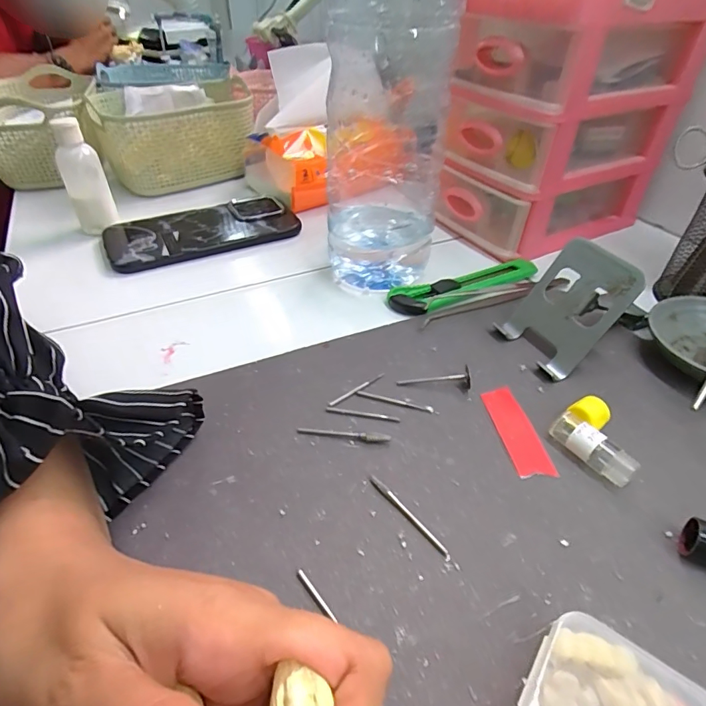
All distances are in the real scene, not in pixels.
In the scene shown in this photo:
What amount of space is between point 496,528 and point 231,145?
476 millimetres

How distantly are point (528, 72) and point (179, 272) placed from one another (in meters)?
0.311

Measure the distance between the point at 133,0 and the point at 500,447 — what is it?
1.191m

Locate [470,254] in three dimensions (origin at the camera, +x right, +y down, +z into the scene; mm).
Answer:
(119, -100, 464)

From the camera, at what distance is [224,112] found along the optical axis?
47.8 cm

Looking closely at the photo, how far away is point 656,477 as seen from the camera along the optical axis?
0.235 metres

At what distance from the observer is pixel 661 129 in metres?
0.395

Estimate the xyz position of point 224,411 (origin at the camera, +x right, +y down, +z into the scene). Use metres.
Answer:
(-0.075, 0.034, 0.266)

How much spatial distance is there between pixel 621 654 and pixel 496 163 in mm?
340

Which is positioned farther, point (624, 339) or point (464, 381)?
point (624, 339)

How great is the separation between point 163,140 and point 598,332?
0.435m

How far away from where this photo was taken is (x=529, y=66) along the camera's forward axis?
1.072ft

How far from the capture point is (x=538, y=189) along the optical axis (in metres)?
0.362

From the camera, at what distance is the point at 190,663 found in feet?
0.377

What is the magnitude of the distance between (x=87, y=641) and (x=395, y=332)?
247mm

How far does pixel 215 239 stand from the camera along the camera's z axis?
0.416 m

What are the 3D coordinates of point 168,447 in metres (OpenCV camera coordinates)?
(-0.098, 0.051, 0.243)

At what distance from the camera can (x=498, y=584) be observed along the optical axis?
0.195m

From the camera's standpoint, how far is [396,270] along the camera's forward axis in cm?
39.9

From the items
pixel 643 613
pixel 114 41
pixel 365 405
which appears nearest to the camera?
pixel 643 613

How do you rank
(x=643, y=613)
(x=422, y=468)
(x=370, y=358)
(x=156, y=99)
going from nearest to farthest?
(x=643, y=613) < (x=422, y=468) < (x=370, y=358) < (x=156, y=99)

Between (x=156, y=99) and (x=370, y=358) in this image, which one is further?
(x=156, y=99)

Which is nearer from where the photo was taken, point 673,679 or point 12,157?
point 673,679
